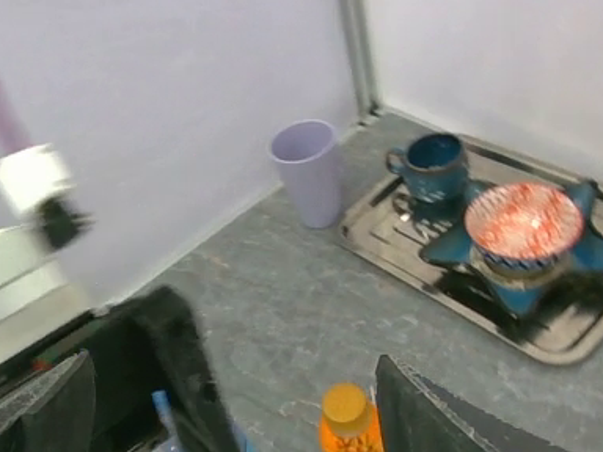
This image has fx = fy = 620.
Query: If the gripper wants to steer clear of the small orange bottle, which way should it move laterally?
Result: left
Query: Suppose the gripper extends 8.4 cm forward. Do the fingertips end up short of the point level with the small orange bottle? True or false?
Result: True
